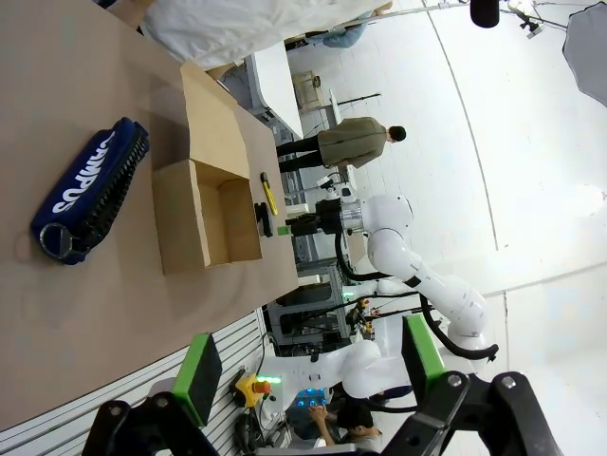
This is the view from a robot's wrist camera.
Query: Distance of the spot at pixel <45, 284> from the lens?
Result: 0.31 m
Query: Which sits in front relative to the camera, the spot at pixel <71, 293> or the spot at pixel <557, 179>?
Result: the spot at pixel <71, 293>
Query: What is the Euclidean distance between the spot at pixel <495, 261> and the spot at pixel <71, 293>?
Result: 4.25 m
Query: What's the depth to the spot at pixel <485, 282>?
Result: 3.76 m
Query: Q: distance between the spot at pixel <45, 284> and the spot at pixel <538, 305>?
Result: 4.60 m
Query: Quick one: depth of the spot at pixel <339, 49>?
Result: 4.16 m
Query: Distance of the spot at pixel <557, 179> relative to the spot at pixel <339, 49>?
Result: 3.28 m
